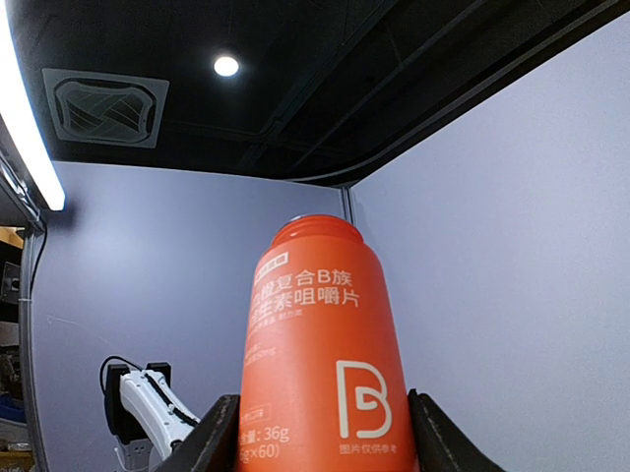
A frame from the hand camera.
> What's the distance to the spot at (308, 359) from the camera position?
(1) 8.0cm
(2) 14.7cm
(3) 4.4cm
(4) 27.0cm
1
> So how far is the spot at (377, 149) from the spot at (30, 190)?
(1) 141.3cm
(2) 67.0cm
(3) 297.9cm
3
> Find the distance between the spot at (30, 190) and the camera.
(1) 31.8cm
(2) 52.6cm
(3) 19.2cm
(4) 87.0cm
2
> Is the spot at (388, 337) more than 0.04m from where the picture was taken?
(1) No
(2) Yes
2
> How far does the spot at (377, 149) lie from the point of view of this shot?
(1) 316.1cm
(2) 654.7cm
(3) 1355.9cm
1
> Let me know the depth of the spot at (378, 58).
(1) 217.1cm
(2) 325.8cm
1
